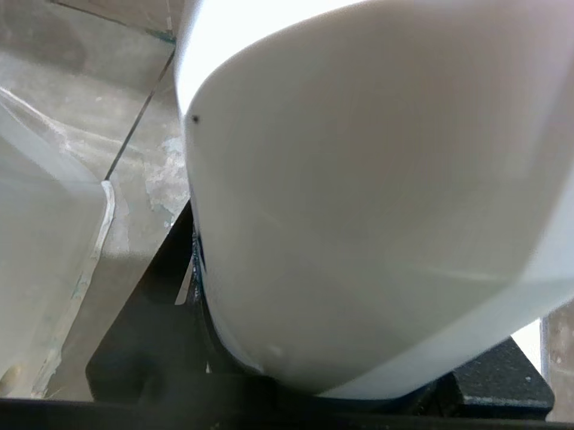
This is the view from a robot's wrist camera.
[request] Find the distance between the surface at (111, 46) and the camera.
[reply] ~362 mm
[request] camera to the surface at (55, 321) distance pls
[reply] ~249 mm
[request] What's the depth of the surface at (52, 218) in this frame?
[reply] ~232 mm
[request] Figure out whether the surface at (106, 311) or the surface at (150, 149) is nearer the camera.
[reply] The surface at (106, 311)
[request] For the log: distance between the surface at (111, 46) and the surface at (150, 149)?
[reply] ~123 mm
